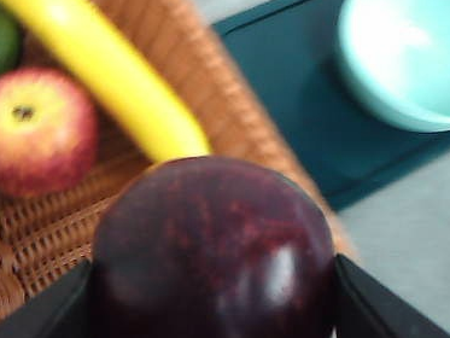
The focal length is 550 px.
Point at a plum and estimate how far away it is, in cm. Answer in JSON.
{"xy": [212, 286], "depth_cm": 9.7}
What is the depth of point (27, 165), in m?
0.285
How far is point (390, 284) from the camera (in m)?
0.352
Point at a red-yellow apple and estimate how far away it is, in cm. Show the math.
Position in the image: (30, 122)
Edges: (30, 68), (30, 196)
Size in the image = 196 - 68 = 128 px
Actual size ~ 7.0 cm
Distance from the camera = focal length * actual size / size in the image = 550 * 7.0 / 128 = 30.1 cm
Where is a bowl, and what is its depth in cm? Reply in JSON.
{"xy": [436, 53], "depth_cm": 41.4}
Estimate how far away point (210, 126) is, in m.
0.338
